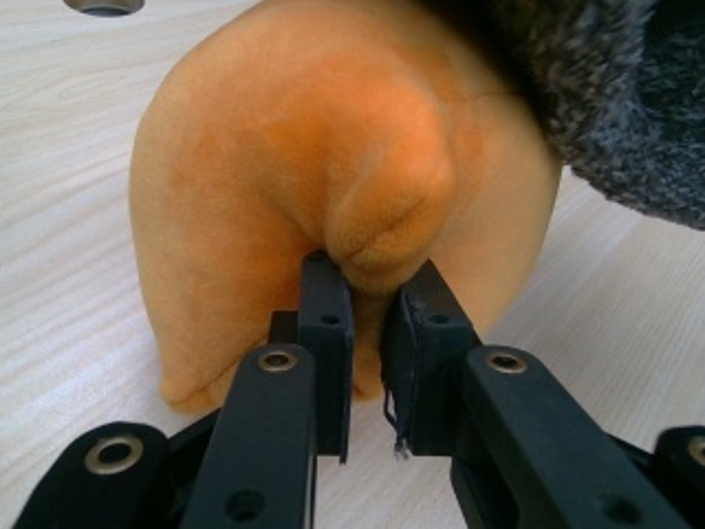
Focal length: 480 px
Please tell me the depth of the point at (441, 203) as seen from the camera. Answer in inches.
3.3 inches
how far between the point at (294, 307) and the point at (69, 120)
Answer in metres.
0.185 metres
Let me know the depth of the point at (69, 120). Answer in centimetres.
22.3 centimetres
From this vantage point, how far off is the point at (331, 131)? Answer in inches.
3.3 inches
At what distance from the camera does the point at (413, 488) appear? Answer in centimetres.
15.9 centimetres
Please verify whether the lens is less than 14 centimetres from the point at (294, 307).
yes
